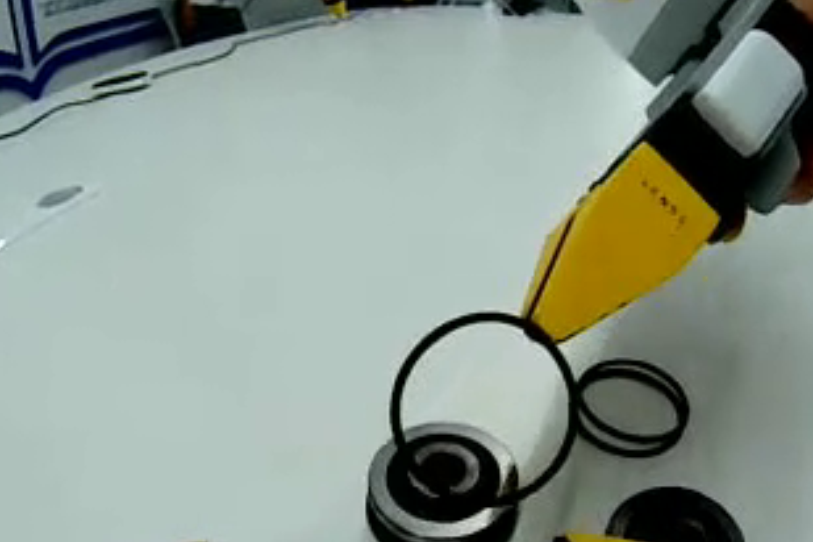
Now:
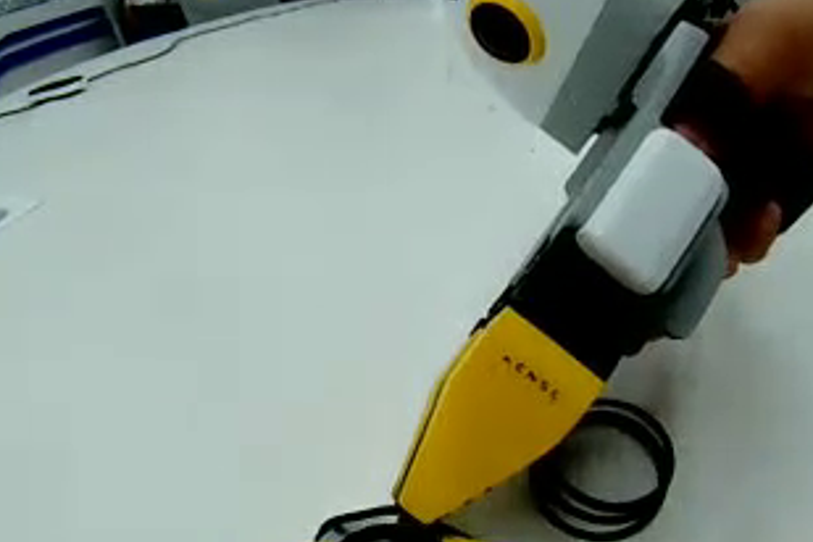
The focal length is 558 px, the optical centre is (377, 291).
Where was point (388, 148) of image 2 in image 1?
[443, 147]
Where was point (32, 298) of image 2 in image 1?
[111, 260]
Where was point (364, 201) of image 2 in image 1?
[421, 190]
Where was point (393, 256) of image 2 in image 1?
[448, 236]
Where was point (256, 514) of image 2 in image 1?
[323, 436]
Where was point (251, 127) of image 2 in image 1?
[314, 124]
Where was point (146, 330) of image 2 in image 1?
[222, 288]
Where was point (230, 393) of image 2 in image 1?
[300, 340]
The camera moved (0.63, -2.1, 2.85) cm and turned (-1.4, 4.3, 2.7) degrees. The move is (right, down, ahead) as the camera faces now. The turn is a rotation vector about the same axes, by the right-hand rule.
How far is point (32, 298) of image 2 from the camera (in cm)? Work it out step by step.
Same point in image 1: (111, 260)
Lens distortion: too large to triangulate
Depth by eye ≈ 25.9 cm
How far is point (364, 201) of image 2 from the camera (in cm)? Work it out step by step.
Same point in image 1: (421, 190)
Lens distortion: small
Without the rotation = (421, 190) rotated by (1.4, -4.3, -2.7) degrees = (374, 175)
Disparity in y = 175 - 201 = -26 px
Pixels from centre = 175 - 291 = -116 px
Depth = (focal length · move down - pixels from centre · move ahead) / disparity = (558 · (-2.1) - (-116) · 2.85) / (-26) = (-1171.8 - (-330.6)) / (-26) = -841.2 / (-26) = 32.4 cm
